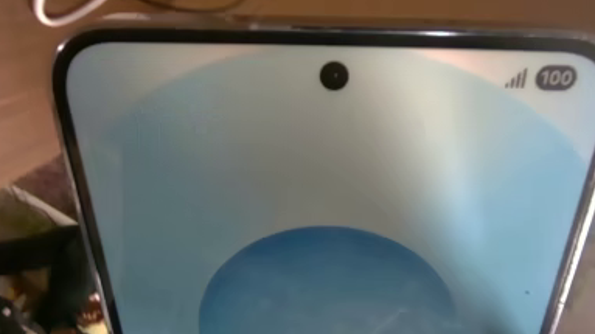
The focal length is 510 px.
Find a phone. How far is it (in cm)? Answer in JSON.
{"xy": [336, 177], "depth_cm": 6.8}
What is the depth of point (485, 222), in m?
0.071
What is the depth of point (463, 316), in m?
0.077
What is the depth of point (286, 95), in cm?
6.3
